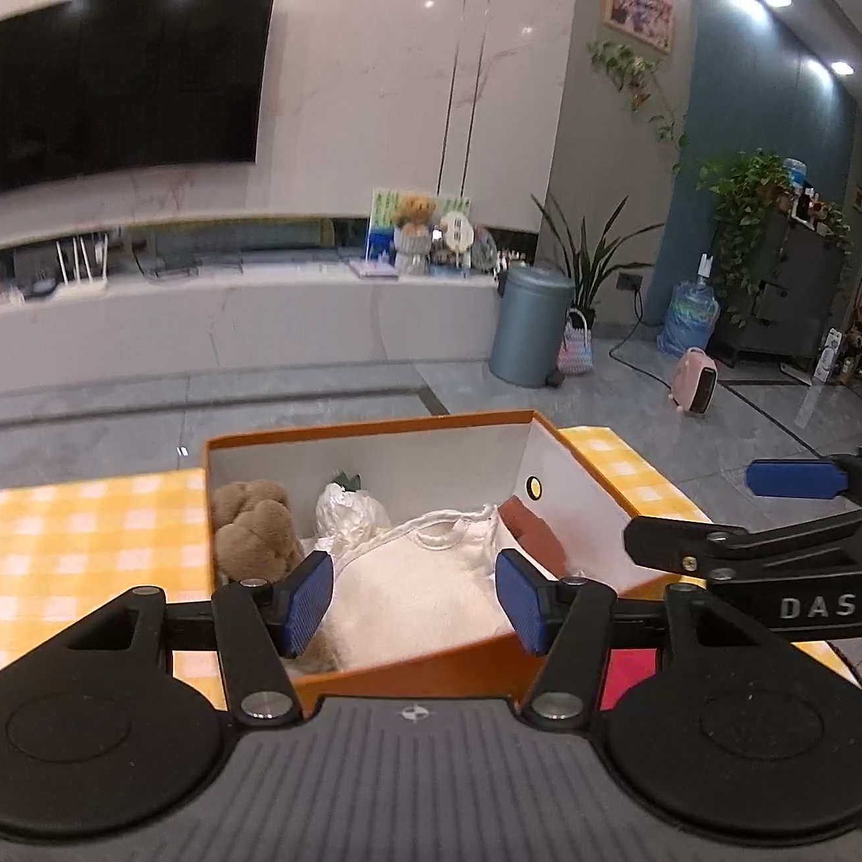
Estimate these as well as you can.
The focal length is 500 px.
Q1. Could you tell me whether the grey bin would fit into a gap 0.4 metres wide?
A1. yes

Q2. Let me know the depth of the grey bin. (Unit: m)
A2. The camera depth at the grey bin is 1.56 metres.

